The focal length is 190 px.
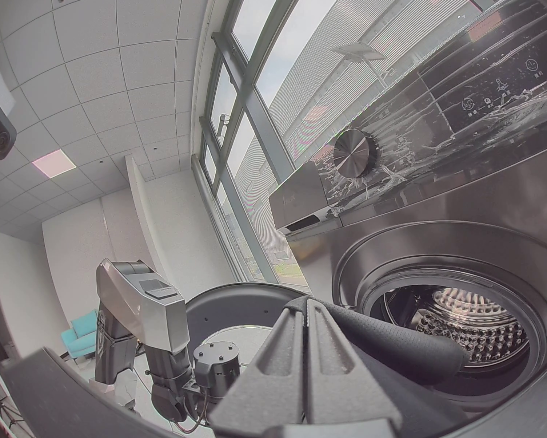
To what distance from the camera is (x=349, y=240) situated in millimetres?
278

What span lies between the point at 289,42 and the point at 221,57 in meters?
0.963

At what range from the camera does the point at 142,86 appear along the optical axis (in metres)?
1.658

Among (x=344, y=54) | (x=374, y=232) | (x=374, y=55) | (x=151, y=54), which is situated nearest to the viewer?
(x=374, y=232)

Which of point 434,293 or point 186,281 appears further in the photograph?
point 186,281

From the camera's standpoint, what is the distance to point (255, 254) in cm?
273.2

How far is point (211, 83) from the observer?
2.128 m

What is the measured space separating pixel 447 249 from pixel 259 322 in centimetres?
34.8

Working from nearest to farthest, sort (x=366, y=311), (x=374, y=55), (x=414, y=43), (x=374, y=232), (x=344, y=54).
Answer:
(x=374, y=232)
(x=366, y=311)
(x=414, y=43)
(x=374, y=55)
(x=344, y=54)

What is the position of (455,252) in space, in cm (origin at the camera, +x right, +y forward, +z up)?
(19.6, 14.9, -4.2)

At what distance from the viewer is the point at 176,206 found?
3.750 meters

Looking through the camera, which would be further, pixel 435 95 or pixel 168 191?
pixel 168 191

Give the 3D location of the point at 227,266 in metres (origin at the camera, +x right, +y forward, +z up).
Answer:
(-0.935, 3.785, -0.962)

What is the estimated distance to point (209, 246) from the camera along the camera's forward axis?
12.352 ft

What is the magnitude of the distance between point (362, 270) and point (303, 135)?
1.107 metres

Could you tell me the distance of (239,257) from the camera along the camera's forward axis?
366.1cm

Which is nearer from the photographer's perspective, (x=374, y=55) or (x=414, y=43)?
(x=414, y=43)

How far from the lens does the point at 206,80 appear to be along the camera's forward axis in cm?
211.9

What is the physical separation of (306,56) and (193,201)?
11.702 ft

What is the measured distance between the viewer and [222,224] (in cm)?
366.3

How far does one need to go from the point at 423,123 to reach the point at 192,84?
2835 mm

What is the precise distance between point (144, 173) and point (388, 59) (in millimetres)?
4154

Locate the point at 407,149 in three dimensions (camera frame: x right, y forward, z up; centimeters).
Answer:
(13.0, 14.8, 6.7)
